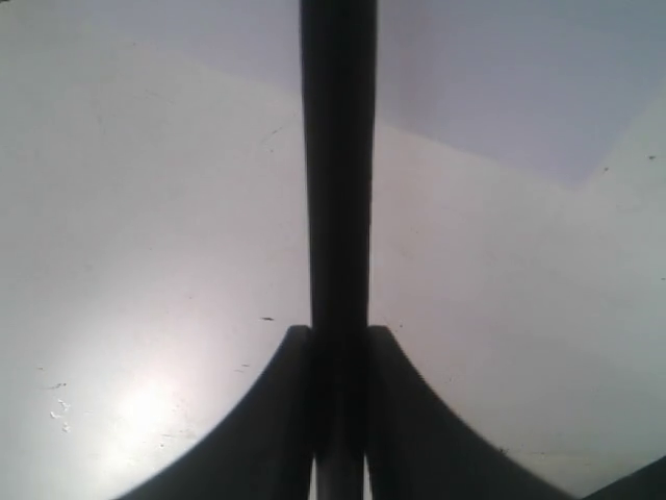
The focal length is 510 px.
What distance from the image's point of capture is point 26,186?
0.19 meters

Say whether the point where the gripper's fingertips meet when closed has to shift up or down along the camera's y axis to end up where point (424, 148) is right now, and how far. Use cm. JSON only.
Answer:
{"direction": "up", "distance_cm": 5.6}

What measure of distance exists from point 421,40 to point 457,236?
0.07 meters

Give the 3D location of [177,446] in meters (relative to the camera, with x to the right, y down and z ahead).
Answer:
(-0.095, 0.136, 0.320)

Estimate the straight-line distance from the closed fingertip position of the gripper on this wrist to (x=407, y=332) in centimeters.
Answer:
10.7

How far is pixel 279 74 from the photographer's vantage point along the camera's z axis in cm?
15.3

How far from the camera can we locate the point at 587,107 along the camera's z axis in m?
0.15

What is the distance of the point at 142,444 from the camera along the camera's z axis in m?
0.32

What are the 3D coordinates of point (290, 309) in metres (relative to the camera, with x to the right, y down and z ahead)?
(-0.018, 0.036, 0.222)

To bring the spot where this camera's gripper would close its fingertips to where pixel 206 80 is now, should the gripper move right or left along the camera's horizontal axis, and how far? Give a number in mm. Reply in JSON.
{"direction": "left", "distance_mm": 40}

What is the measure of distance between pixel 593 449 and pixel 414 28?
23.5 centimetres

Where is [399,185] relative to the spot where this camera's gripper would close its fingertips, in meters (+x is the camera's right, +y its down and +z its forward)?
(0.021, -0.046, 0.053)

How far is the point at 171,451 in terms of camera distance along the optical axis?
1.066ft

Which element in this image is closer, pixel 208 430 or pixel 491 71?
pixel 491 71

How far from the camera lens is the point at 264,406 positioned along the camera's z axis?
0.08 meters

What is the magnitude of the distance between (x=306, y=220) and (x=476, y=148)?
0.213 ft

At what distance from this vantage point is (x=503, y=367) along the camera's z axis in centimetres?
22.9

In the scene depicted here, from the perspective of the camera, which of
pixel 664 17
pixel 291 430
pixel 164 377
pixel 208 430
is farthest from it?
pixel 208 430

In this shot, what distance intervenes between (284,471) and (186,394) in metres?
0.23

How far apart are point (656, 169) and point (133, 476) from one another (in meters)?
0.35

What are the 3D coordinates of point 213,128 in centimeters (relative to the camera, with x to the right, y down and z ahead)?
(-3.9, -3.2, 16.8)

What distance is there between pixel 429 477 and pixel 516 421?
21.8 centimetres

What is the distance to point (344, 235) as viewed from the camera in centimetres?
10.5

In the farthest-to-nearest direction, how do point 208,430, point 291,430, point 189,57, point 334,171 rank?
point 208,430 → point 189,57 → point 334,171 → point 291,430

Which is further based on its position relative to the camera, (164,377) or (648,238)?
(164,377)

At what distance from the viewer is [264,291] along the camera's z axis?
0.711ft

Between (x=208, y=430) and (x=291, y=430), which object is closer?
(x=291, y=430)
